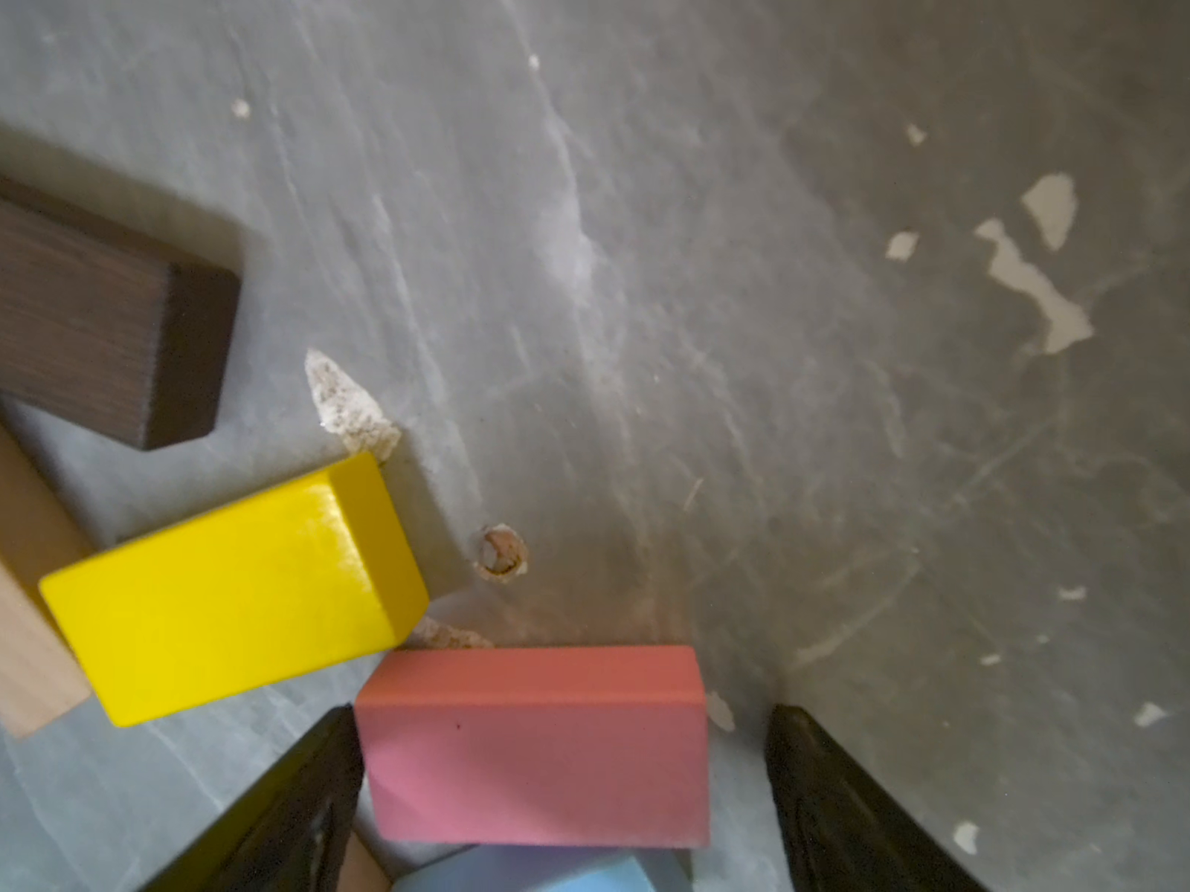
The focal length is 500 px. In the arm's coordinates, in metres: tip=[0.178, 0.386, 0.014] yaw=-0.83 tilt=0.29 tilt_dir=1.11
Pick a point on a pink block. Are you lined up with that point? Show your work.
Pink block: pixel (537, 745)
Spot straight below the gripper: (558, 735)
Error right in the image ≈ -0.002 m
Error up in the image ≈ 0.005 m
Image right, in the arm's axes = (cos(yaw), sin(yaw)) = (cos(-0.83), sin(-0.83)) = (0.675, -0.738)
Image up, in the arm's axes = (-sin(yaw), cos(yaw)) = (0.738, 0.675)
Move = error right × image right + error up × image up = -0.002 × (0.675, -0.738) + 0.005 × (0.738, 0.675) = (0.002, 0.005) m
Goal = tip + move = (0.178, 0.386) + (0.002, 0.005) = (0.180, 0.391) m
Length of the move = √(0.002² + 0.005²) = 0.005 m
Lined up (within 0.02 m)? 0.005 < 0.02, so yes
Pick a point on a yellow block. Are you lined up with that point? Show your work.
Yellow block: pixel (236, 594)
Spot straight below the gripper: (558, 735)
Error right in the image ≈ -0.052 m
Error up in the image ≈ 0.029 m
Image right, in the arm's axes = (cos(yaw), sin(yaw)) = (cos(-0.83), sin(-0.83)) = (0.675, -0.738)
Image up, in the arm's axes = (-sin(yaw), cos(yaw)) = (0.738, 0.675)
Move = error right × image right + error up × image up = -0.052 × (0.675, -0.738) + 0.029 × (0.738, 0.675) = (-0.014, 0.058) m
Goal = tip + move = (0.178, 0.386) + (-0.014, 0.058) = (0.164, 0.444) m
Length of the move = √((-0.014)² + 0.058²) = 0.060 m
Lined up (within 0.02 m)? 0.060 ≥ 0.02, so no
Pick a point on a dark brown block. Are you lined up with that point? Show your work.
Dark brown block: pixel (19, 293)
Spot straight below the gripper: (558, 735)
Error right in the image ≈ -0.081 m
Error up in the image ≈ 0.074 m
Image right, in the arm's axes = (cos(yaw), sin(yaw)) = (cos(-0.83), sin(-0.83)) = (0.675, -0.738)
Image up, in the arm's axes = (-sin(yaw), cos(yaw)) = (0.738, 0.675)
Move = error right × image right + error up × image up = -0.081 × (0.675, -0.738) + 0.074 × (0.738, 0.675) = (0.000, 0.110) m
Goal = tip + move = (0.178, 0.386) + (0.000, 0.110) = (0.178, 0.496) m
Length of the move = √(0.000² + 0.110²) = 0.110 m
Lined up (within 0.02 m)? 0.110 ≥ 0.02, so no
